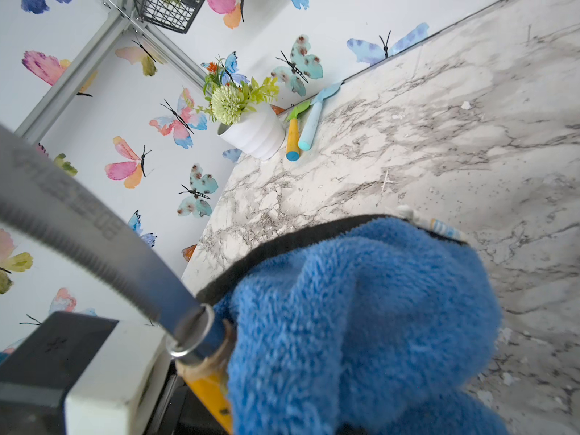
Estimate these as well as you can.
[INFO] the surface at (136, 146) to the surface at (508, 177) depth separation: 41.6 centimeters
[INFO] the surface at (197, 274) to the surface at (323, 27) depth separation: 12.2 centimeters
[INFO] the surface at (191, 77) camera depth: 68.3 centimeters
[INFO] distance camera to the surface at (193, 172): 71.4 centimeters
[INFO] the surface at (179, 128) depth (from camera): 68.5 centimeters
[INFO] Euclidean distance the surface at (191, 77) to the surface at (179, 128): 13.8 centimeters
